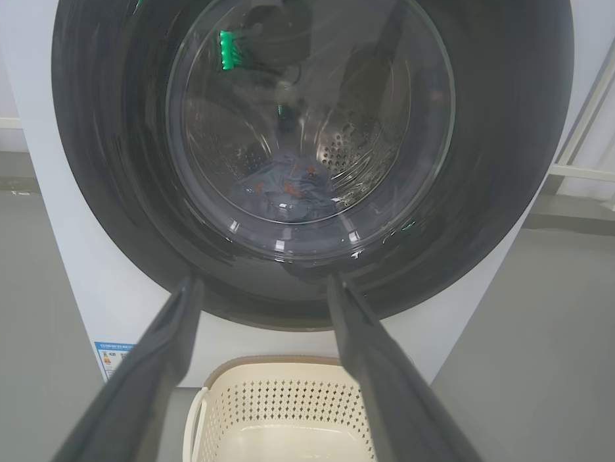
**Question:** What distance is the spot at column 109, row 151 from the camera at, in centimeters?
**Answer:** 29.7

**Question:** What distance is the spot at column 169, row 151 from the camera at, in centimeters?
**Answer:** 34.8

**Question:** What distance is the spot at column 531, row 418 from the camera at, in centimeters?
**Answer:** 62.5

